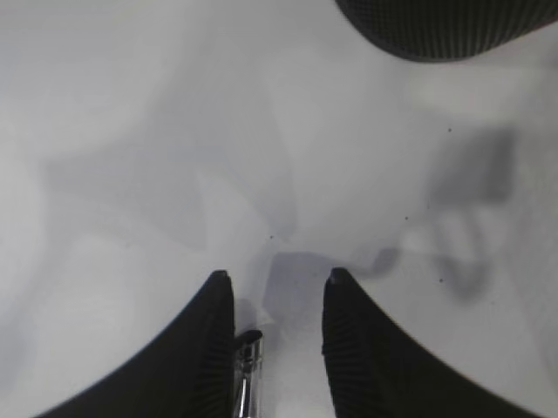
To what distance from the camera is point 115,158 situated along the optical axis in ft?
0.456

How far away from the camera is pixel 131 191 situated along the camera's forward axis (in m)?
0.140

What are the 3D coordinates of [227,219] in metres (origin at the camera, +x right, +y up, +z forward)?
(-0.018, -0.009, 0.144)

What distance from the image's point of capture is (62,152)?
13.7cm

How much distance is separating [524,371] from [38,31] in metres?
0.203

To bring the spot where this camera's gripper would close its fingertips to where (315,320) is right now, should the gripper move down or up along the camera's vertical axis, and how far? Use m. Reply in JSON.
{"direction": "down", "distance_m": 0.019}

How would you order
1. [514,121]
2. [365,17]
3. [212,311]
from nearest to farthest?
[212,311] → [365,17] → [514,121]

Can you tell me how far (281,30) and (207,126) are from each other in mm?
40

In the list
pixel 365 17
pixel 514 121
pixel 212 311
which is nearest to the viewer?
pixel 212 311

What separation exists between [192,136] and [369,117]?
60 millimetres

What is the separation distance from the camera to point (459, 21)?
0.354 ft

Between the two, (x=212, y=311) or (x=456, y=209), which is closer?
(x=212, y=311)

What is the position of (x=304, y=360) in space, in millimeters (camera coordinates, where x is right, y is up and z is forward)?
(8, -59, 149)

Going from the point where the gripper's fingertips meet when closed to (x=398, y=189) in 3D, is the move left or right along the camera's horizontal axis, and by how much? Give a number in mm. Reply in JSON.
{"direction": "right", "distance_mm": 42}

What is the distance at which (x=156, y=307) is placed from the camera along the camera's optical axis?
14.3 centimetres

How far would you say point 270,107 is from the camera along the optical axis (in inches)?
5.64

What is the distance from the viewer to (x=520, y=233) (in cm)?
15.6

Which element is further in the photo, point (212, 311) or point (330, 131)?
point (330, 131)

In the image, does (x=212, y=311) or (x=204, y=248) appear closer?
(x=212, y=311)

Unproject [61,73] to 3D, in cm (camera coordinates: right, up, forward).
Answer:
(-6.9, 3.7, 13.5)

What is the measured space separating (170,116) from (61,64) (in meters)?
0.036

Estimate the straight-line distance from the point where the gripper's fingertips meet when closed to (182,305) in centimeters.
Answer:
4.1

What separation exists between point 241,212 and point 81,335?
6.6 cm

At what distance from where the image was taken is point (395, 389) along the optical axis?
2.57 inches

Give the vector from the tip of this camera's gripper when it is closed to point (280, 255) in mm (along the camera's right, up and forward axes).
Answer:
(1, 4, 25)

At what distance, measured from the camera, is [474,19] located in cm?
10.4
